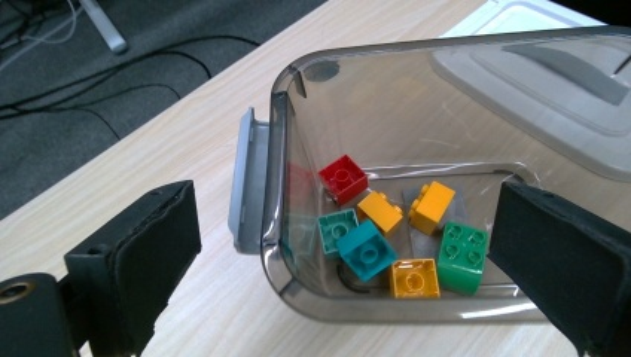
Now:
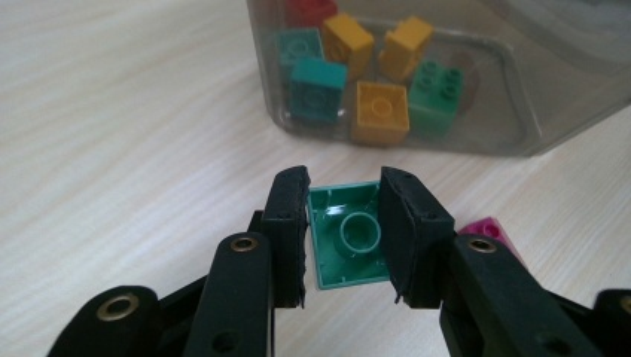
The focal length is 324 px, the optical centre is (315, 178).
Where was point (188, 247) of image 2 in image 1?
out of view
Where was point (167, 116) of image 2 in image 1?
[244, 296]
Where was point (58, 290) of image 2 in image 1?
out of view
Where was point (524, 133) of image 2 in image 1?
hidden
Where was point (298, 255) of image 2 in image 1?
on the gripper
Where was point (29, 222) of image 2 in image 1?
out of view
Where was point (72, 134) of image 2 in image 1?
[178, 324]
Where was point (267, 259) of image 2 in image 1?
on the gripper
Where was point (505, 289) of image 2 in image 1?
on the gripper
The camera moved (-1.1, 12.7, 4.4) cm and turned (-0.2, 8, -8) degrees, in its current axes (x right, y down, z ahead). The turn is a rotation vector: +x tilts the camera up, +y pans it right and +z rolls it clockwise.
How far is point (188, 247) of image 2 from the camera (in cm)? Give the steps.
Same point in image 1: out of view, so can't triangulate
Depth ≈ 17.5 cm
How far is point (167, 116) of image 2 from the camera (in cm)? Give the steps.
Same point in image 1: (244, 296)
Lens distortion: small
With the camera's turn undone = (244, 296) rotated by (0.2, -8, 8) degrees = (178, 285)
Disparity in y = 285 - 116 = 169 px
Pixels from centre = 285 - 178 = 107 px
Depth = (focal length × move down - pixels from centre × move ahead) / disparity = (324 × 12.7 - 107 × 4.4) / 169 = (4114.8 - 470.8) / 169 = 3644 / 169 = 21.6 cm
